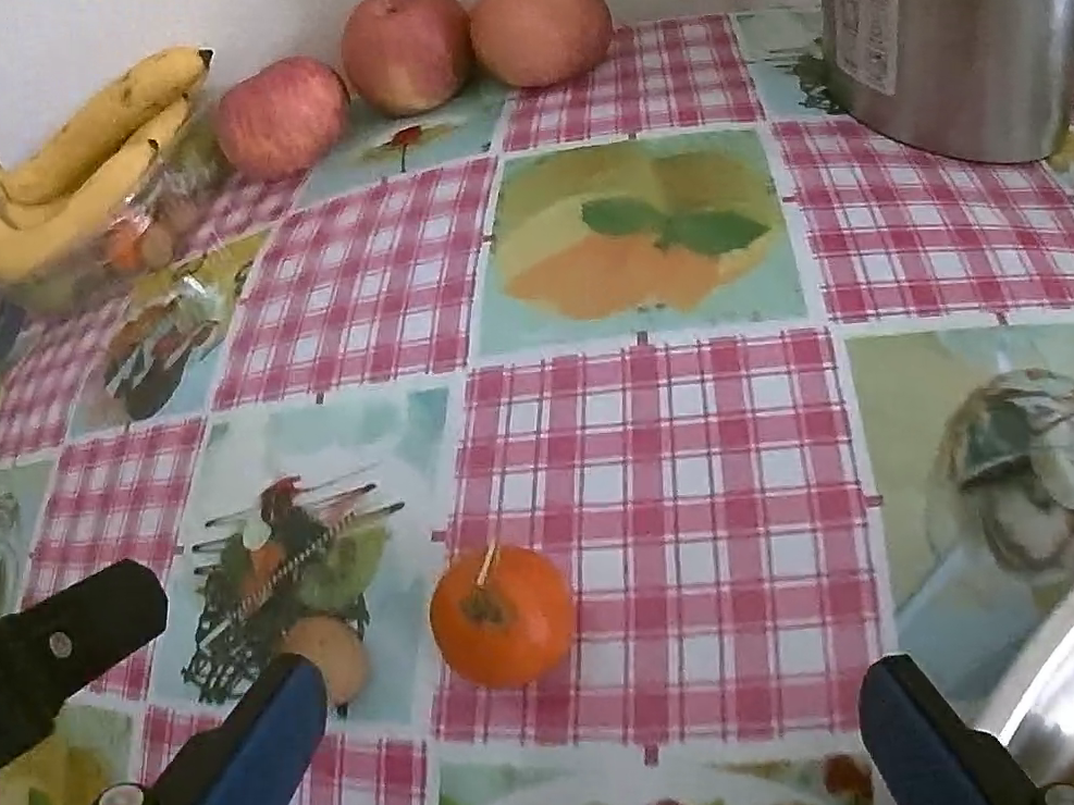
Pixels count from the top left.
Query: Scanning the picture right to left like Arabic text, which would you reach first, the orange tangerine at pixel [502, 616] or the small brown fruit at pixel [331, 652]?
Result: The orange tangerine
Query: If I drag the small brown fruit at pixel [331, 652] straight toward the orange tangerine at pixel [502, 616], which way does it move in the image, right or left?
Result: Right
